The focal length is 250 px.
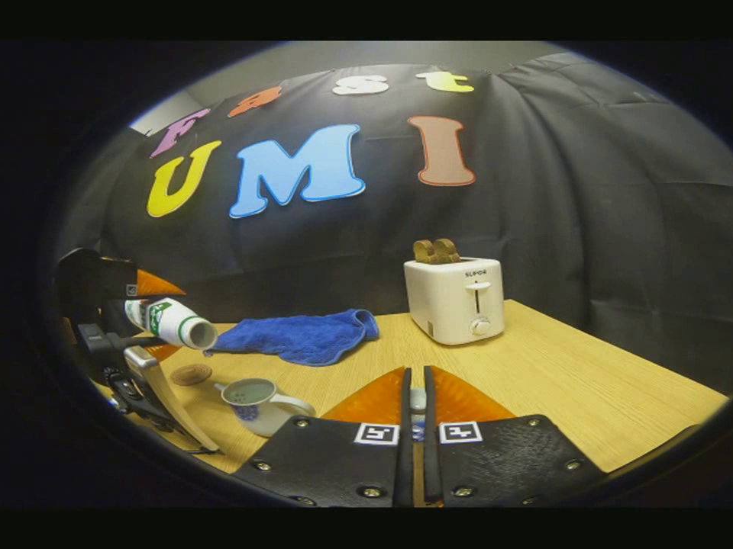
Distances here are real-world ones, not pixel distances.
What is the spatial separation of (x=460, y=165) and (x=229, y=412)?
719 mm

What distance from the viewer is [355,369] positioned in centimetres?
33.7

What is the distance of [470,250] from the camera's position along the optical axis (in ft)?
1.90

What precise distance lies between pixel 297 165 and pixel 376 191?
22.0 centimetres

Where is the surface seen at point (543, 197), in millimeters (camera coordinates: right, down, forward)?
(428, -236, 488)

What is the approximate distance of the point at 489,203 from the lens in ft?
1.83

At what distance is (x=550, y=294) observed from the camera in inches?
19.93

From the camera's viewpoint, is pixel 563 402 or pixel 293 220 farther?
pixel 293 220

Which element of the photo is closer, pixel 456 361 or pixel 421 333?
pixel 456 361

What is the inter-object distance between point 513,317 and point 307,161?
62.9cm

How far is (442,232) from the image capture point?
22.72 inches

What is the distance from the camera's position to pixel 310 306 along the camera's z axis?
62.7 cm

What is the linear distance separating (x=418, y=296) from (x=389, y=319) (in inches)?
5.88

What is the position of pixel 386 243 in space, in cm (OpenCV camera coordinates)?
(4.7, -8.4, 58.5)

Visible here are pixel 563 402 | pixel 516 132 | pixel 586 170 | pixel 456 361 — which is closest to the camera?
pixel 563 402

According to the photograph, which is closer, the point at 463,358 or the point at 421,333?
the point at 463,358

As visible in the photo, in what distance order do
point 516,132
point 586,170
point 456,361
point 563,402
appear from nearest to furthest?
point 563,402
point 456,361
point 586,170
point 516,132

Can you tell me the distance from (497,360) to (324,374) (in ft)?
0.81

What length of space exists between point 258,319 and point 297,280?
0.18 meters

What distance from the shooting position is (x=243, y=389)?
0.20 metres

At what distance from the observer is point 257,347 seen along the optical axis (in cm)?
43.8

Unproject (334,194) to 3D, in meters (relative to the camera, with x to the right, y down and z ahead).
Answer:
(-0.080, -0.217, 0.567)

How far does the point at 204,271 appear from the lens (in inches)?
25.01
